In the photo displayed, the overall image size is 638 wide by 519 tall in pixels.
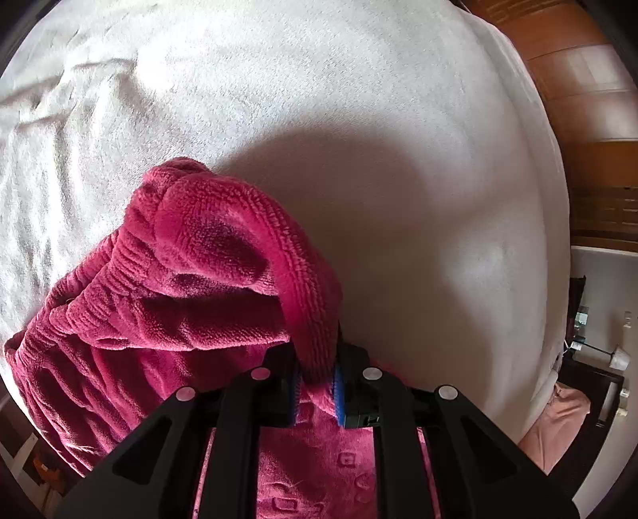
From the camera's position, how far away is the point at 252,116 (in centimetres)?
17.1

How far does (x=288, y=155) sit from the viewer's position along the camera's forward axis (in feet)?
0.578

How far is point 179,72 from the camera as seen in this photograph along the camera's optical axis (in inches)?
5.81

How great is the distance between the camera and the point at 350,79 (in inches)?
6.61

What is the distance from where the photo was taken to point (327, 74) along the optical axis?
168 mm

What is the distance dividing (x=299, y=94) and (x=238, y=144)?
0.220 feet

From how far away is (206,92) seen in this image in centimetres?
16.1

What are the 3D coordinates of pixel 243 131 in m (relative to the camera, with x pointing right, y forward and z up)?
(-0.058, 0.172, 0.107)

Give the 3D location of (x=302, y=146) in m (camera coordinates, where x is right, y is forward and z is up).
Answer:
(-0.010, 0.175, 0.090)

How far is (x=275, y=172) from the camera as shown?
0.177m

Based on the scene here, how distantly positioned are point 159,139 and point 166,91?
5.3 cm

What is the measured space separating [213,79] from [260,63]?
0.143ft

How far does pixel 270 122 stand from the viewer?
6.82 inches

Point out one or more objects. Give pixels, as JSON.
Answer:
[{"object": "dark side table", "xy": [598, 383]}, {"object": "bed", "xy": [359, 119]}, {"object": "pink fleece pants", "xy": [159, 288]}, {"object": "pink pillow", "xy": [554, 423]}]

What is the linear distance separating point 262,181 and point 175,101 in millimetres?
118
